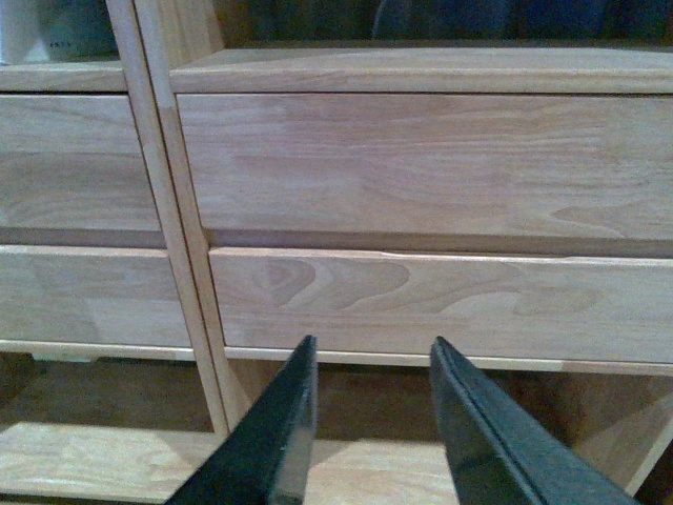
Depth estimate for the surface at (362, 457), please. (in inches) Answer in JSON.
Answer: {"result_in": 27.7}
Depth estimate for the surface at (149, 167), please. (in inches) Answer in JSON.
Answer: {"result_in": 14.9}
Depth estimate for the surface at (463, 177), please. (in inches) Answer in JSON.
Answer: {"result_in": 14.4}
